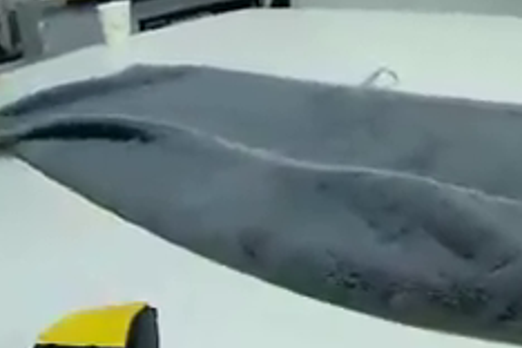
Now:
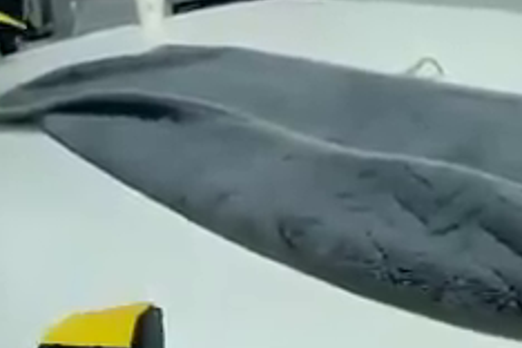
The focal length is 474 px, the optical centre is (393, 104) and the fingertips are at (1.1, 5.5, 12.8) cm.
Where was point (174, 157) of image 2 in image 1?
[146, 179]
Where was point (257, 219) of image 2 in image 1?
[224, 235]
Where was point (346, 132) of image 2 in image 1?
[307, 147]
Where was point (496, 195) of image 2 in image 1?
[441, 200]
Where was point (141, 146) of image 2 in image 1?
[114, 169]
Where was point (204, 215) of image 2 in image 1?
[175, 233]
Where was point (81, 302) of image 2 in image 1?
[73, 306]
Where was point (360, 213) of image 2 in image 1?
[316, 224]
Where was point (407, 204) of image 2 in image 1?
[360, 213]
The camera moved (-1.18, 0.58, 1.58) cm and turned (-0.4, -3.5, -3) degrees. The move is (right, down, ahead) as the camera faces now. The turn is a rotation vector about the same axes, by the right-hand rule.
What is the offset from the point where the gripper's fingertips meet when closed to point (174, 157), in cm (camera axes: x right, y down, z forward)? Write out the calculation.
Same point in image 1: (146, 179)
Lens distortion: too large to triangulate
Depth by eye ≈ 26.9 cm
Right of the camera ≈ -13.5 cm
Down from the camera ≈ 3.3 cm
Offset = (right, down, depth) - fingertips = (-13.5, 3.3, 26.9) - (1.1, 5.5, 12.8) = (-14.6, -2.2, 14.1) cm
Is that point where the fingertips would close? no
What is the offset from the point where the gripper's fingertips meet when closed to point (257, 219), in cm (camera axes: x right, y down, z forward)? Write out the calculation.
Same point in image 1: (224, 235)
Lens distortion: too large to triangulate
Depth by eye ≈ 21.2 cm
Right of the camera ≈ -6.4 cm
Down from the camera ≈ 5.5 cm
Offset = (right, down, depth) - fingertips = (-6.4, 5.5, 21.2) - (1.1, 5.5, 12.8) = (-7.5, 0.0, 8.4) cm
Is that point where the fingertips would close? no
